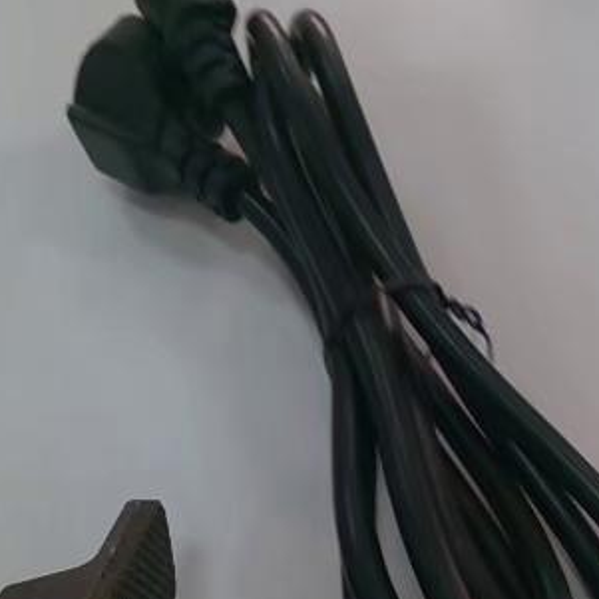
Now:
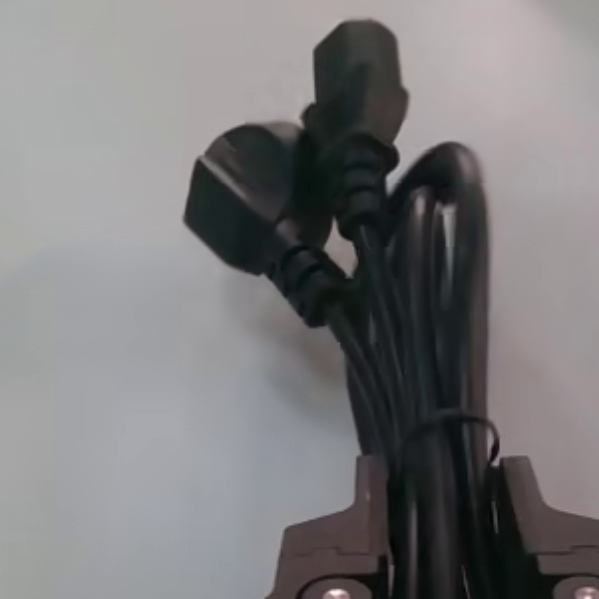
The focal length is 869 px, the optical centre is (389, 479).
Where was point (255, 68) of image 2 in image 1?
out of view
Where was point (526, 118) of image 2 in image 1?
out of view
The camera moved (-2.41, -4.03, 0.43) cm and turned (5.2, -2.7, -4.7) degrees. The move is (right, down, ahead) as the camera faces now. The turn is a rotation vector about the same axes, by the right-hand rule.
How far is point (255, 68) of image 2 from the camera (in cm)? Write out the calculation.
Match in image 1: out of view, so can't triangulate
Depth by eye: about 31.8 cm
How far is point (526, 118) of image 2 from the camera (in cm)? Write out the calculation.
Match in image 1: out of view, so can't triangulate
Depth by eye: about 27.9 cm
